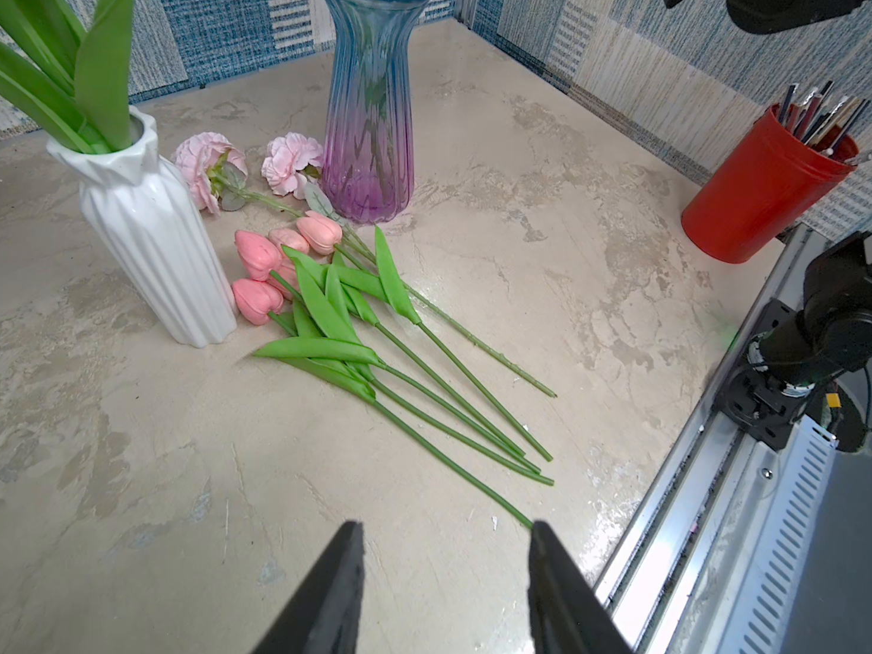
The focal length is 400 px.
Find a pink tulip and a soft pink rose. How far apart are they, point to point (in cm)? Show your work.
Pink tulip: at (256, 298), depth: about 35.1 cm
Soft pink rose: at (296, 152), depth: about 44.4 cm
Offset in the image plane: about 15.6 cm
Depth offset = 44.4 - 35.1 = 9.3 cm
Straight-line distance = sqrt(offset in the image plane^2 + depth offset^2) = sqrt(15.6^2 + 9.3^2) = 18.2 cm
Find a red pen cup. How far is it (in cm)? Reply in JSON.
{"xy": [774, 177], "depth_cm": 45.6}
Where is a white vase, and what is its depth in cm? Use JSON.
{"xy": [137, 206], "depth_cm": 23.5}
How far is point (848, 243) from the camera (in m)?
0.361
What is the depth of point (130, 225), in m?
0.239
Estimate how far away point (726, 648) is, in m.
0.302
